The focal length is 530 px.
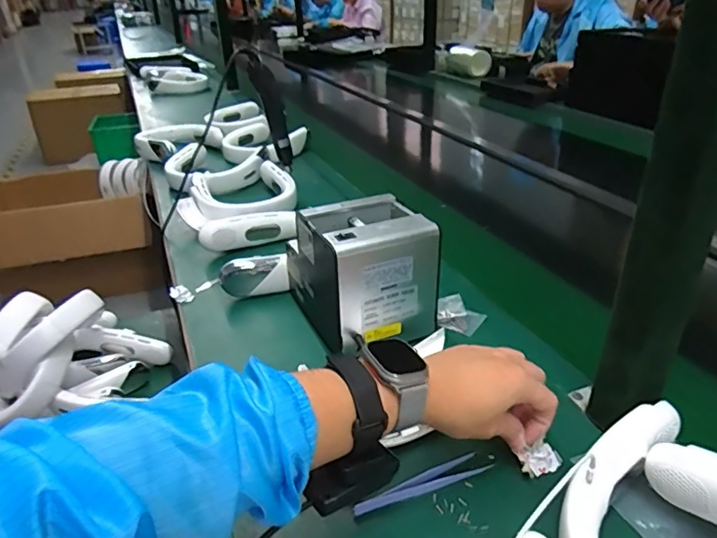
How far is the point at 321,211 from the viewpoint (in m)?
0.64

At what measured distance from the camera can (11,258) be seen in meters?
1.99

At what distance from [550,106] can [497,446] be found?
1660mm

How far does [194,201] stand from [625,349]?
76.5cm

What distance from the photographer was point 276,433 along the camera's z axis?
1.020ft

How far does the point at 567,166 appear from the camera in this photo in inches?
77.32

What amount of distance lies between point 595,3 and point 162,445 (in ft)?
8.53

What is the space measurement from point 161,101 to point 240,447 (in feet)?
6.99

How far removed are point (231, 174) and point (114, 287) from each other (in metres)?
1.31

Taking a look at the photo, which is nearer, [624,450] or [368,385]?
[368,385]

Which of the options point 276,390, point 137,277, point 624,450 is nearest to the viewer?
point 276,390

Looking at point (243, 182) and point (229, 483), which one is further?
point (243, 182)

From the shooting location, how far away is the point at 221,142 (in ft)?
4.54

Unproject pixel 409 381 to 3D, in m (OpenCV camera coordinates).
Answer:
(0.036, 0.080, 0.373)

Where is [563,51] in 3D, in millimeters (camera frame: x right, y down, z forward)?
(968, -1024, 2491)

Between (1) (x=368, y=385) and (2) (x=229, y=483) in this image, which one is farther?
(1) (x=368, y=385)

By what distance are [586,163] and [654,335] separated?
1656mm

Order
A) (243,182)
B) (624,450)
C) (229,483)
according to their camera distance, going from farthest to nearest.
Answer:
(243,182)
(624,450)
(229,483)

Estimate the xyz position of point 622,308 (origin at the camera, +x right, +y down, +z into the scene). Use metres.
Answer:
(0.225, 0.034, 0.449)

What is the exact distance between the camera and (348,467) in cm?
36.7

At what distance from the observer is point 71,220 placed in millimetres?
2044

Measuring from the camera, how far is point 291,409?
322mm

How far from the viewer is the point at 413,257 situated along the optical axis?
0.58 meters
